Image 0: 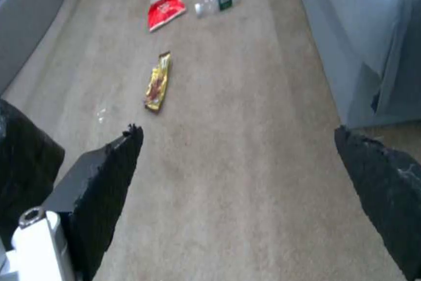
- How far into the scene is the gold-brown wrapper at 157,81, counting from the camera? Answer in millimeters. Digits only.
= 809
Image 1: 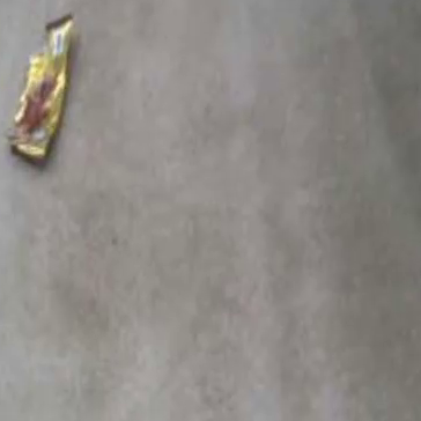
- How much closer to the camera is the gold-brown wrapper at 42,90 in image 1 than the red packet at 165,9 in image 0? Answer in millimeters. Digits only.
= 206
